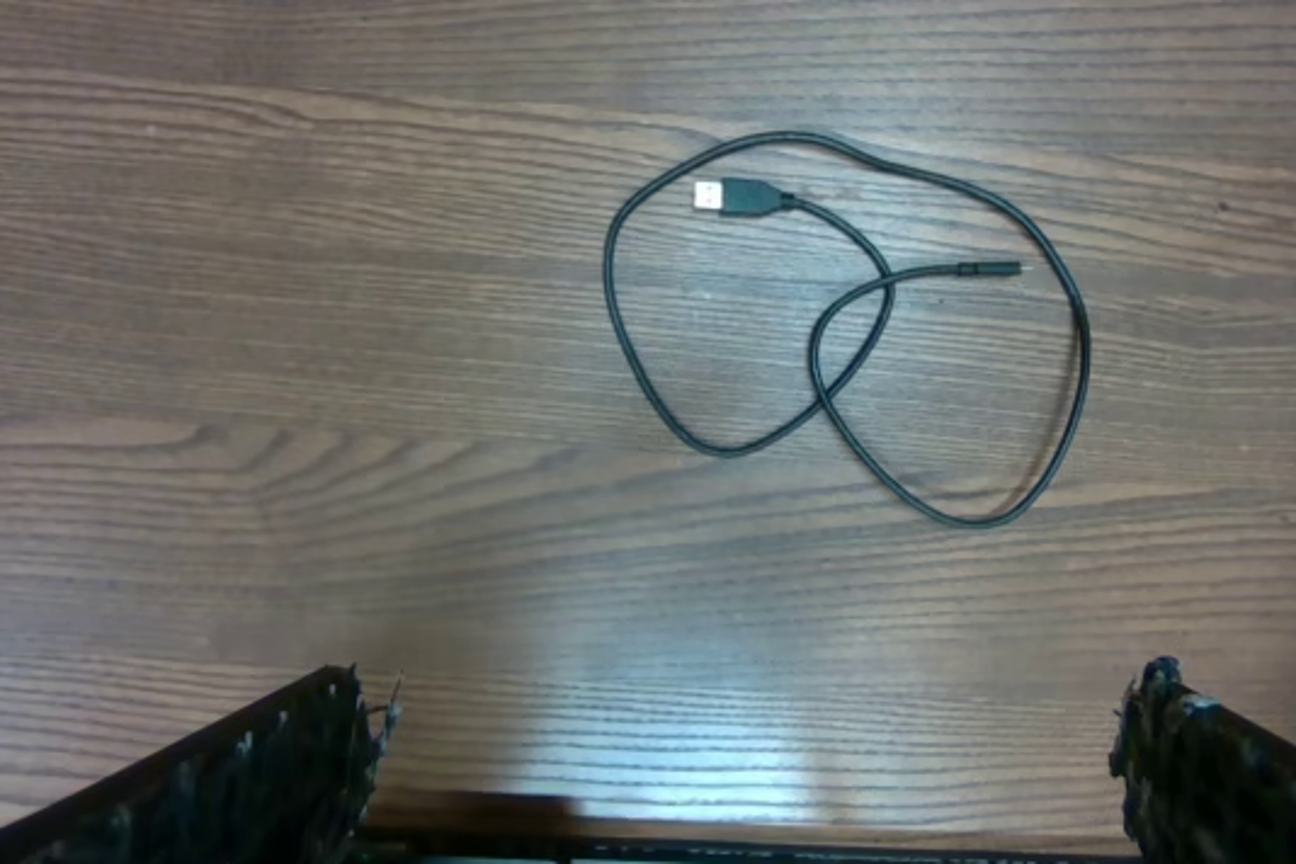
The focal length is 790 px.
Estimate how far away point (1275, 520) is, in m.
0.410
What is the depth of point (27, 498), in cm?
38.2
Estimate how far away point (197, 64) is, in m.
0.365
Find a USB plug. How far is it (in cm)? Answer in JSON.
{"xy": [751, 197], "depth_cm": 37.4}
